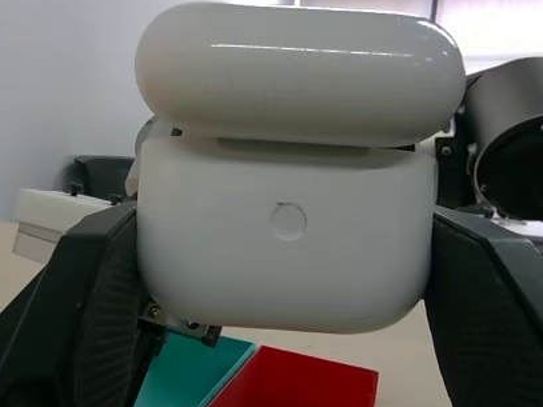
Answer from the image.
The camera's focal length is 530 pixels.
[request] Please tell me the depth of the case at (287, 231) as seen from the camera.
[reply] Estimated at 0.084 meters.
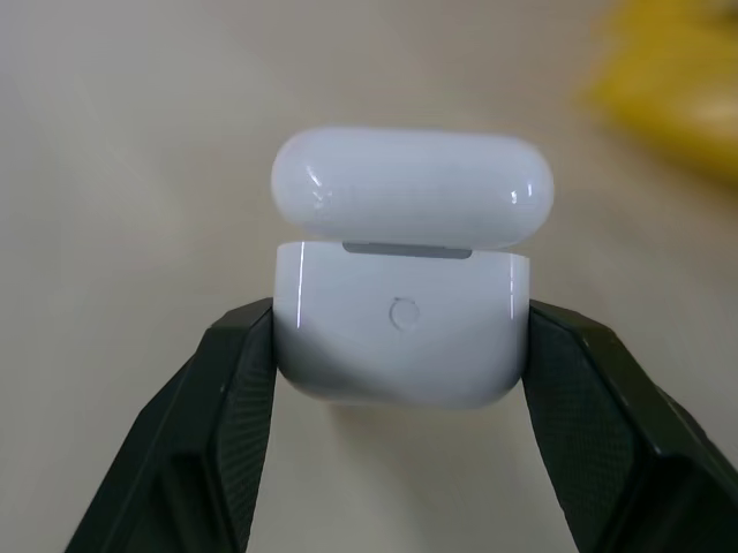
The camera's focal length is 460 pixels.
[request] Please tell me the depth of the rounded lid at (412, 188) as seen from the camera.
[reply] Estimated at 0.078 meters.
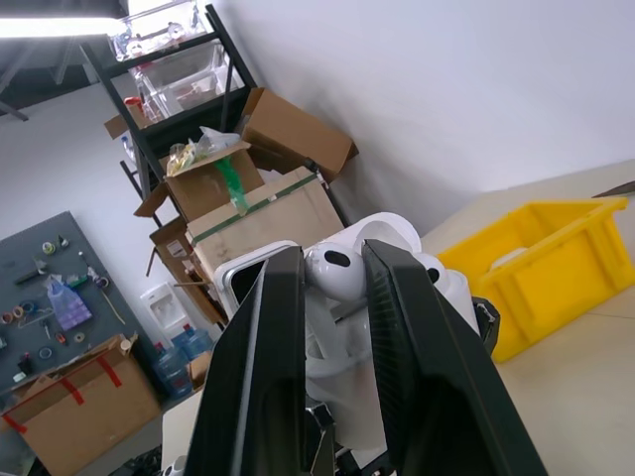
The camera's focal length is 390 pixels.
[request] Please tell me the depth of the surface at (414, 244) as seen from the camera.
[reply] Estimated at 0.133 meters.
